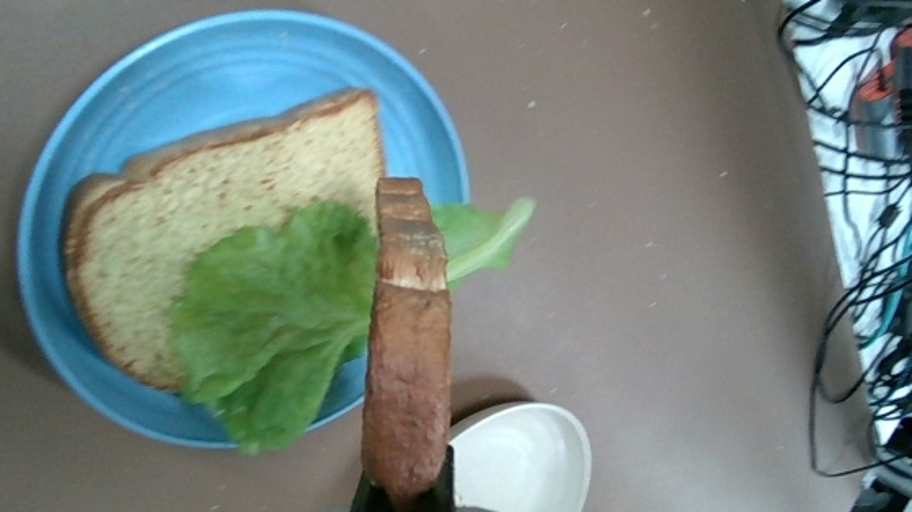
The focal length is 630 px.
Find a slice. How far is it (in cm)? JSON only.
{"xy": [141, 224], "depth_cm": 24.3}
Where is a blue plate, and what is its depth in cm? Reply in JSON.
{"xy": [217, 72], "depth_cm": 26.0}
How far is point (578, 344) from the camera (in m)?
0.480
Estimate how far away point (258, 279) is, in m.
0.260
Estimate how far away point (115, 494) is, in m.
0.299
